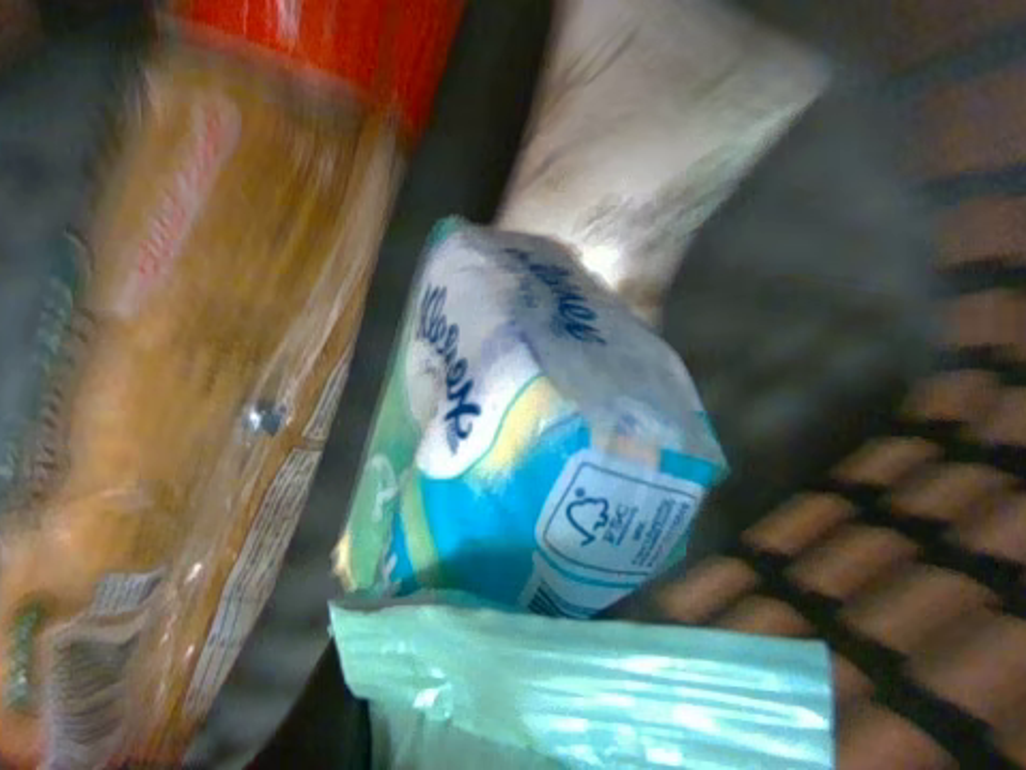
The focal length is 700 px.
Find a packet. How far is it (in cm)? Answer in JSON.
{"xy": [278, 105], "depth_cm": 14.4}
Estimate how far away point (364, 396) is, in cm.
21.4
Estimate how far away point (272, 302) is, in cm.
15.7
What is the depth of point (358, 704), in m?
0.067
